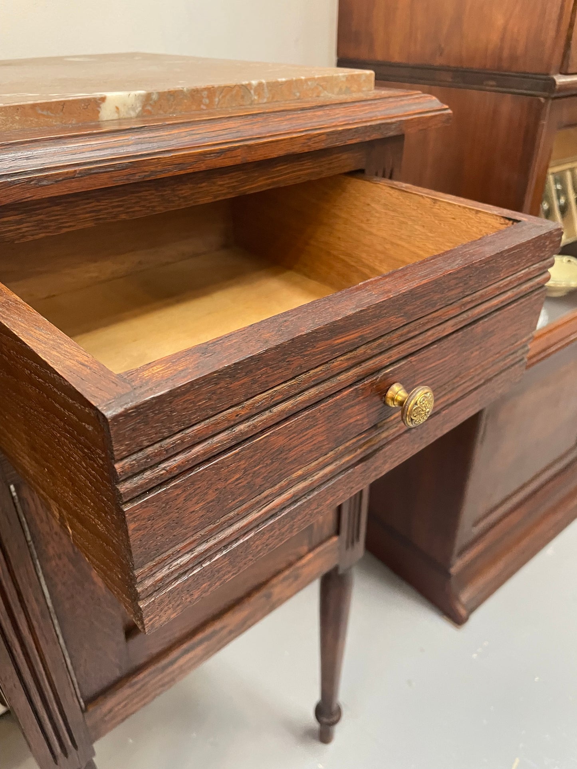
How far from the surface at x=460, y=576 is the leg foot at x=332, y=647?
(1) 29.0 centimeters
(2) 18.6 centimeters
1
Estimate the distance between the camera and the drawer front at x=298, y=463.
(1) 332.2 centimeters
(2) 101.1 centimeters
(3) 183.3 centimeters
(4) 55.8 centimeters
4
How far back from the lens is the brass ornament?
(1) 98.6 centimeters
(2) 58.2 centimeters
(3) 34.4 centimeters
2
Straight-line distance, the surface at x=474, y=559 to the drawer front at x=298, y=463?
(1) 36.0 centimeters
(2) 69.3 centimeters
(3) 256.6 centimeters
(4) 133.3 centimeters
2
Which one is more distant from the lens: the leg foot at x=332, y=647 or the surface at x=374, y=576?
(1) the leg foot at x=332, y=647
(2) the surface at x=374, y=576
2
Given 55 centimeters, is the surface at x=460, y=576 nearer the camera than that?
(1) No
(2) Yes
1
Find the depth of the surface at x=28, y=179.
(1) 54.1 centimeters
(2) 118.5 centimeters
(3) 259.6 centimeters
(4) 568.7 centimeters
1
